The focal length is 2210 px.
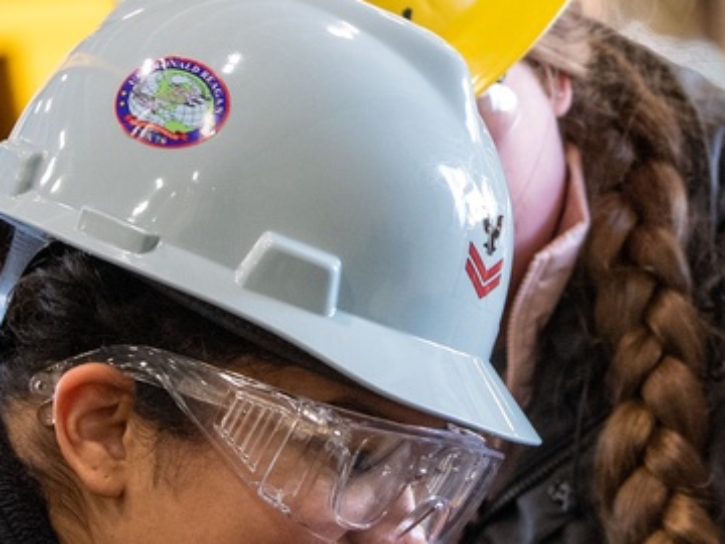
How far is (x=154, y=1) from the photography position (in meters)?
1.59

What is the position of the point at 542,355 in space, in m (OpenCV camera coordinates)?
(0.16, 0.07, 1.96)

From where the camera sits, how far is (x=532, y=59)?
1991mm

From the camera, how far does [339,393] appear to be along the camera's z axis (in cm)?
150

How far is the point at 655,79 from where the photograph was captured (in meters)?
1.97

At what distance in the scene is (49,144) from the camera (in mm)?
1568

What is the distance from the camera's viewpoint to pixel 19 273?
158 cm

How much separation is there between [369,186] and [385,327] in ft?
0.32

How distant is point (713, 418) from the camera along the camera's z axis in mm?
1814

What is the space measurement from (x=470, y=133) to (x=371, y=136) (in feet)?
0.33

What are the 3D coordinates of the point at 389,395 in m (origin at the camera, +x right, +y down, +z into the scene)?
(0.02, 0.08, 1.48)

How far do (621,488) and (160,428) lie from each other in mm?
475

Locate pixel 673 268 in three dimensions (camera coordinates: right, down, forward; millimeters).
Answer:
(258, -2, 1831)

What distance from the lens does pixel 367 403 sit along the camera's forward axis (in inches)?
59.1

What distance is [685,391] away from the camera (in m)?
1.79

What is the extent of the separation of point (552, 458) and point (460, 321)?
365mm

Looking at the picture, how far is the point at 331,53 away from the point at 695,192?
48 cm

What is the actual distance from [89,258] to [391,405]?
0.76ft
